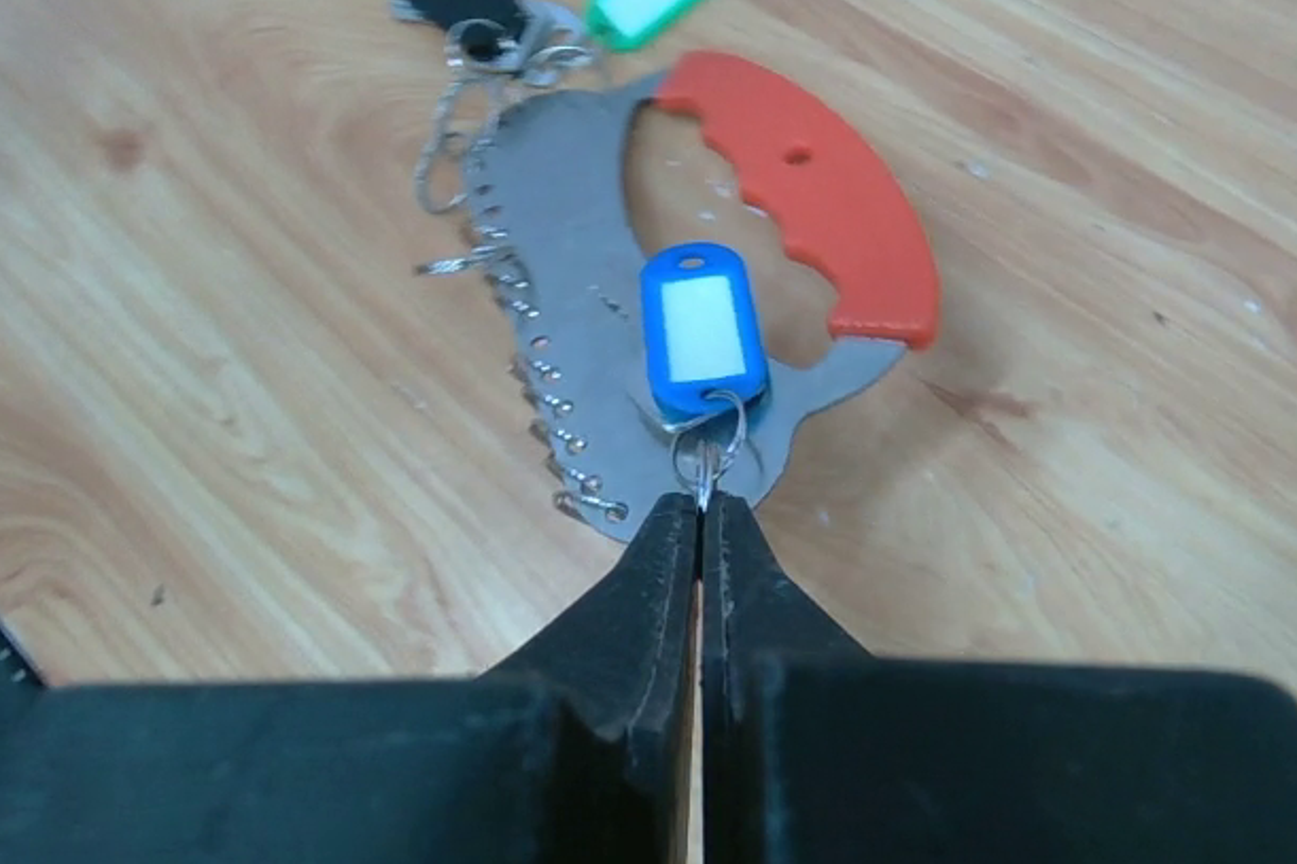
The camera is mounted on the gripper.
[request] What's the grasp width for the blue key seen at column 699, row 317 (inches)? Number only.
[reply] 0.8
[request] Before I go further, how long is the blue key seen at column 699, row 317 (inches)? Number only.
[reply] 1.3
